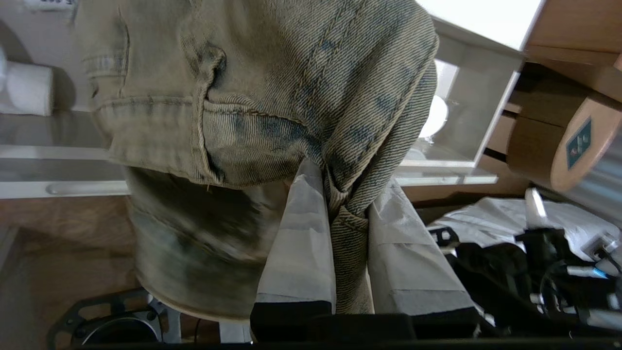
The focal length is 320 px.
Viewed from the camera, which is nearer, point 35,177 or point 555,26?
point 35,177

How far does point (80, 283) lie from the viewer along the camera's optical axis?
927 millimetres

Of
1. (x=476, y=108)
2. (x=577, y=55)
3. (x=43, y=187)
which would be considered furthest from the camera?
(x=476, y=108)

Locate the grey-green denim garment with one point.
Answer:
(272,78)

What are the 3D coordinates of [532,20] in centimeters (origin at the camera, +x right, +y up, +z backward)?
(40.9, 30.2, -58.8)

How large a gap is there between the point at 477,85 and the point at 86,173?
0.854 m

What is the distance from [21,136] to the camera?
374mm

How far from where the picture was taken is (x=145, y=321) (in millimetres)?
405

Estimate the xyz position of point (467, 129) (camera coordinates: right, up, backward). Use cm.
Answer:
(40.9, 13.7, -84.2)

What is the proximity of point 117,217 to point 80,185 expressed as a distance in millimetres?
707

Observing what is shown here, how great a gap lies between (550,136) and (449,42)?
0.469 m

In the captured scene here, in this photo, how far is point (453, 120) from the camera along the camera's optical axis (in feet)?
2.866

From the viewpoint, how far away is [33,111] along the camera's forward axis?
41.1 cm

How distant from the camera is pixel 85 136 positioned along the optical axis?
1.352 ft

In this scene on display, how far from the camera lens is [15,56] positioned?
0.419 meters

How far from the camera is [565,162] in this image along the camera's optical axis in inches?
40.56

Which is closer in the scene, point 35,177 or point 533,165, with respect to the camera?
point 35,177

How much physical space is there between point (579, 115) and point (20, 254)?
1641 mm
